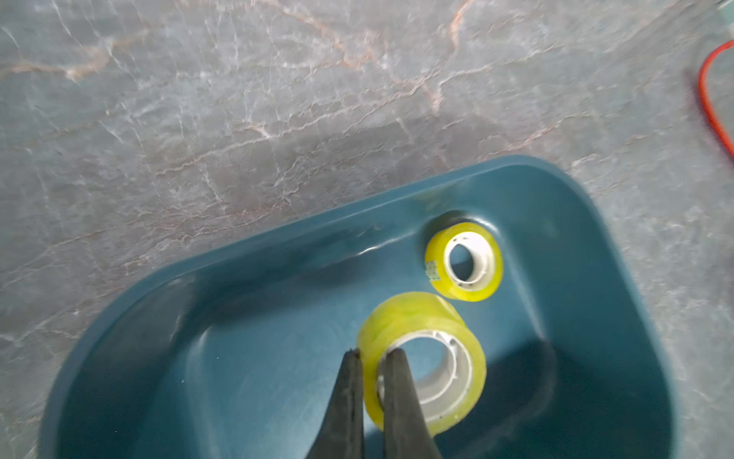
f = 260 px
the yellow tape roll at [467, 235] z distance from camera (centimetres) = 17.4
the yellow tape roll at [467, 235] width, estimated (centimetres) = 5.3
